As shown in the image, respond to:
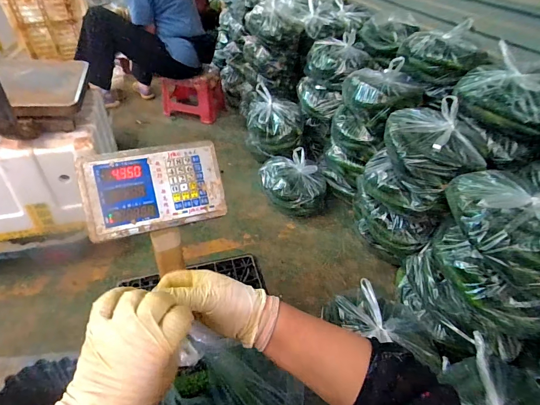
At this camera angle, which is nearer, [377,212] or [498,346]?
[498,346]

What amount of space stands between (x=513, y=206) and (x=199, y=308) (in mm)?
731

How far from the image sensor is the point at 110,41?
1.579m

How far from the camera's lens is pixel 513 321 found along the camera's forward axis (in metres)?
0.829

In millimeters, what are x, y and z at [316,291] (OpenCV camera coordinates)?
(167, 323, 1165)

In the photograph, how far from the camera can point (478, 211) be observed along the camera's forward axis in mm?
744

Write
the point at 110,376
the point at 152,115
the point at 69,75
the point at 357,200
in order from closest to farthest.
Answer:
1. the point at 110,376
2. the point at 69,75
3. the point at 357,200
4. the point at 152,115

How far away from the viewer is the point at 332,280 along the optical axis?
1.171 meters

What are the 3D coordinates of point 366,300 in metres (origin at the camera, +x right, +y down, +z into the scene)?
(0.277, 0.280, 0.917)

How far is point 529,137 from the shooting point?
2.999 ft

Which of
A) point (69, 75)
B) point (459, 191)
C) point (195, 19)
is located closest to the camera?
point (459, 191)

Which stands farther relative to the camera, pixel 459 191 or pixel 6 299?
pixel 6 299

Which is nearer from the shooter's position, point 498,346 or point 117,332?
point 117,332

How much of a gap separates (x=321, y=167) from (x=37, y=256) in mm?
1165

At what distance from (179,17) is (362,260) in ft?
4.893

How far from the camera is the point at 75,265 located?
1.121 metres

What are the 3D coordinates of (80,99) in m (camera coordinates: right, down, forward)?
(-0.560, -0.305, 0.949)

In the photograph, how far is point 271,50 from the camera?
1573 millimetres

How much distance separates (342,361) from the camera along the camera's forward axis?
349mm

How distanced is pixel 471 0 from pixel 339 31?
57.2 centimetres

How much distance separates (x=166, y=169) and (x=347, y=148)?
0.906 metres

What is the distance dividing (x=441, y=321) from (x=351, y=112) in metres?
0.825

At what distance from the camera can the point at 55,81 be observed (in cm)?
101.0
